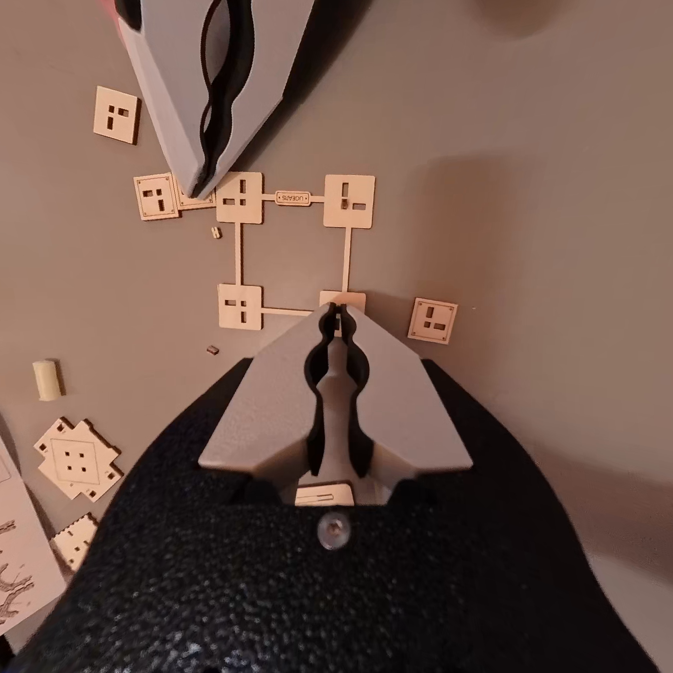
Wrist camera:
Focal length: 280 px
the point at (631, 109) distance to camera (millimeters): 128
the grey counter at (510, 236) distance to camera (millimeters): 144
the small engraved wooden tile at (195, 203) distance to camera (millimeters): 154
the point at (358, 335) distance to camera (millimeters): 109
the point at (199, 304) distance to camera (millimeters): 168
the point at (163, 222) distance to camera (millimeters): 161
